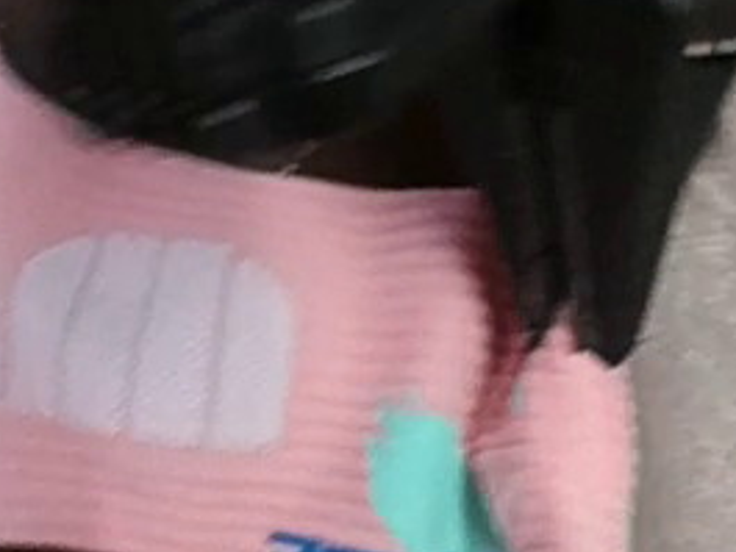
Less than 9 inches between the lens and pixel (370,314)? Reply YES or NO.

YES

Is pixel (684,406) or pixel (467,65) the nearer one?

pixel (467,65)

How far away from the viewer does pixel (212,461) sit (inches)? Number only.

7.0

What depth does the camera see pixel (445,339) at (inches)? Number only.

7.1

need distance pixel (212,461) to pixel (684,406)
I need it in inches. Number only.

3.8

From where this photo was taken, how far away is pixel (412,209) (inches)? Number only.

7.5

